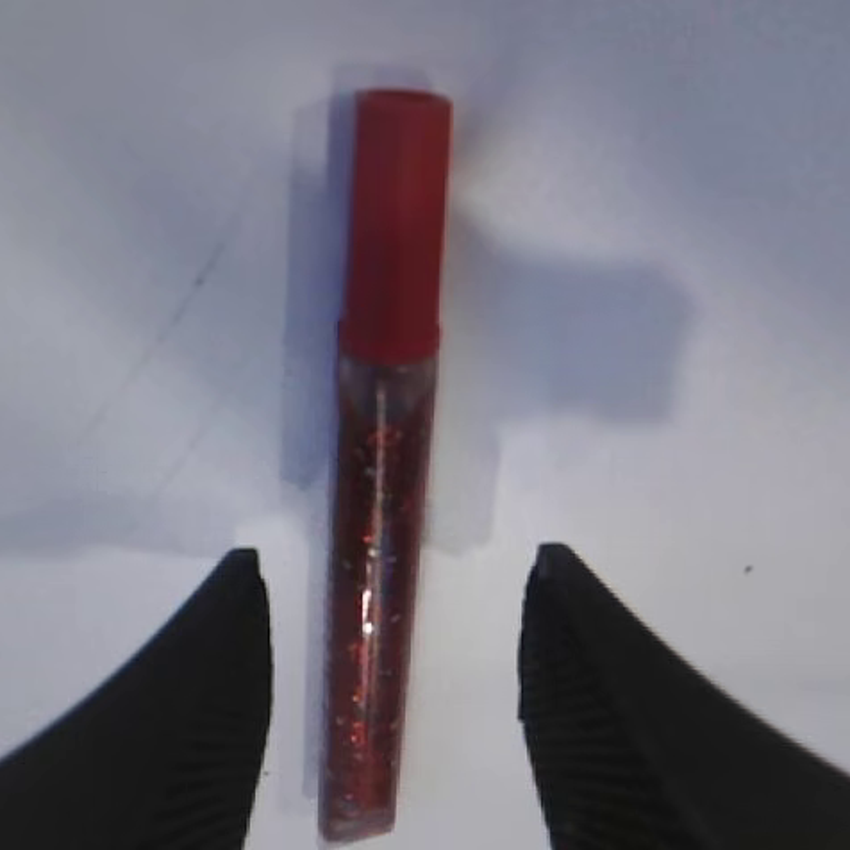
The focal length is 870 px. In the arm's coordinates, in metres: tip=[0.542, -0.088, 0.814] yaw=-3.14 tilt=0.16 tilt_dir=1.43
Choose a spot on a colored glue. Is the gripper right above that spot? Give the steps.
Colored glue: pixel (384, 529)
Where the gripper would land: (392, 527)
Gap right in the image ≈ -0.001 m
Gap up in the image ≈ -0.001 m
Image right, in the arm's axes = (cos(yaw), sin(yaw)) = (cos(-3.14), sin(-3.14)) = (-1.000, -0.002)
Image up, in the arm's axes = (-sin(yaw), cos(yaw)) = (0.002, -1.000)
Move = gap right · image right + gap up · image up = -0.001 · (-1.000, -0.002) + (-0.001) · (0.002, -1.000) = (0.001, 0.001) m
Target = tip + move = (0.542, -0.088) + (0.001, 0.001) = (0.543, -0.087) m
Distance to move = √(0.001² + 0.001²) = 0.001 m
Lined up (within 0.02 m)? 0.001 < 0.02, so yes
